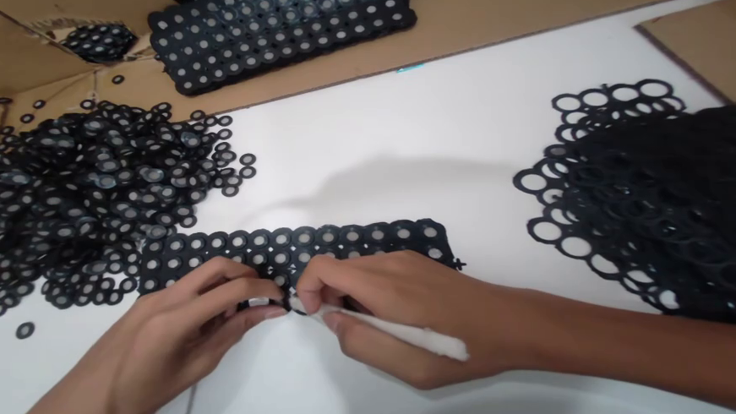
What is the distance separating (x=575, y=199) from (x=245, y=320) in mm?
296

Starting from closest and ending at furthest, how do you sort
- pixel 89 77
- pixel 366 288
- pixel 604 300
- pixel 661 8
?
pixel 366 288
pixel 604 300
pixel 661 8
pixel 89 77

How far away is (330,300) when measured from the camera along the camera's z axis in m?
0.206

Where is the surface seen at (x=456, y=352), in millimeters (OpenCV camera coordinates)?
(41, 91, 150)

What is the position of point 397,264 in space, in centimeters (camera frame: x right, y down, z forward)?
(1.8, 4.9, 19.1)

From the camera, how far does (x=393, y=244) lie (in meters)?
0.250

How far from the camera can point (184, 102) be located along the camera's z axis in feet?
0.957

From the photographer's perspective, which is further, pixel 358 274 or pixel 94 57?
pixel 94 57

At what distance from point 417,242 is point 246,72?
1.018ft

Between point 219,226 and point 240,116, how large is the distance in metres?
0.172

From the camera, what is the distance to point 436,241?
0.818ft

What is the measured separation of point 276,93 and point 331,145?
116 millimetres

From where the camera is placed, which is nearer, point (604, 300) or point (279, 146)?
point (604, 300)

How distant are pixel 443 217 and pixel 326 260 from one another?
123mm

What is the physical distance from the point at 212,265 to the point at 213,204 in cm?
10.3

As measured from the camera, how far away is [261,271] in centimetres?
24.9

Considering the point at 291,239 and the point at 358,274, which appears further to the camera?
the point at 291,239

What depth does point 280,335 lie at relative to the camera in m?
0.238

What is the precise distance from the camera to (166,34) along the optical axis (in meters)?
0.252

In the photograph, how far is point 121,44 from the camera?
0.991ft

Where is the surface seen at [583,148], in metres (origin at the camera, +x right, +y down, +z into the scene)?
(0.185, -0.070, 0.255)

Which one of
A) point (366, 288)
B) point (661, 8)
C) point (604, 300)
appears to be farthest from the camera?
point (661, 8)

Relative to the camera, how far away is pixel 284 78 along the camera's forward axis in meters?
0.290
